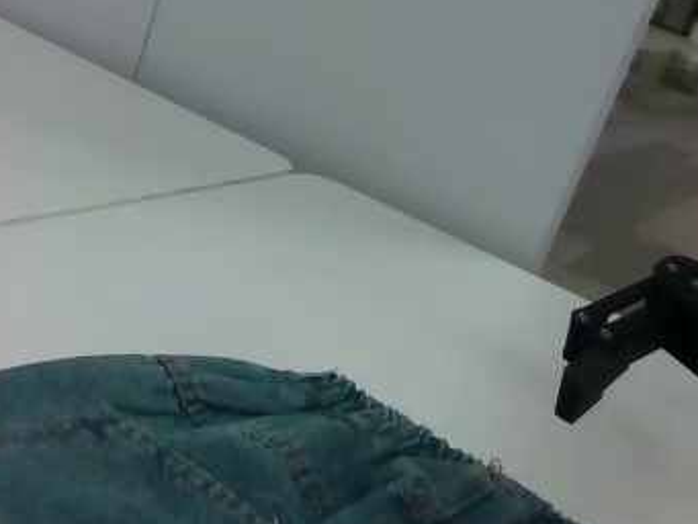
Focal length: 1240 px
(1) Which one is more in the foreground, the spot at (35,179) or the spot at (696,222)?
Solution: spot at (35,179)
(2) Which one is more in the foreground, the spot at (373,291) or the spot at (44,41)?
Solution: spot at (373,291)
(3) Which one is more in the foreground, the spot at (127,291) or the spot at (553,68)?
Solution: spot at (127,291)
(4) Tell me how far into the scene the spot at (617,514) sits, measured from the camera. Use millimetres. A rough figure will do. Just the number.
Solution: 609
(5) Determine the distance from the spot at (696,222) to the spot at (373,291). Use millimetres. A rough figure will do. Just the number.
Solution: 3496
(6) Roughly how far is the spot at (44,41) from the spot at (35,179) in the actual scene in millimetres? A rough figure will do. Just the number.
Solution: 361
